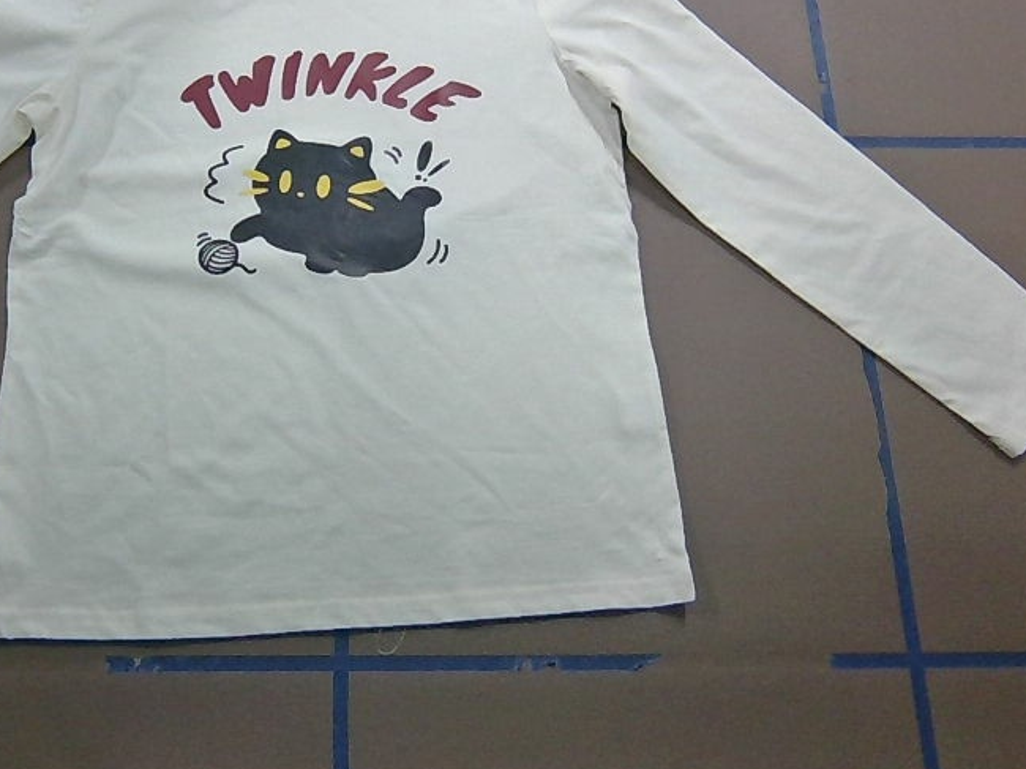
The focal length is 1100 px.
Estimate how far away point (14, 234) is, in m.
0.858
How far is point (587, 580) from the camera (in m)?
0.779
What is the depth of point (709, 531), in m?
0.793
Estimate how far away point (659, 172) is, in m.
0.880
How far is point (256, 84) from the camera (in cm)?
91.6
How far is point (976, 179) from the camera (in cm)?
89.3
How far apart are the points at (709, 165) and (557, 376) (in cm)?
22.3
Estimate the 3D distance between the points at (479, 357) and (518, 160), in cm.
16.8
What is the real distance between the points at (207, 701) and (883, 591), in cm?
47.9
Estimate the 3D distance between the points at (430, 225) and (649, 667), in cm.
35.7
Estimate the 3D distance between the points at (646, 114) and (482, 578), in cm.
38.9
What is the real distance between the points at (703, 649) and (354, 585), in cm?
24.5
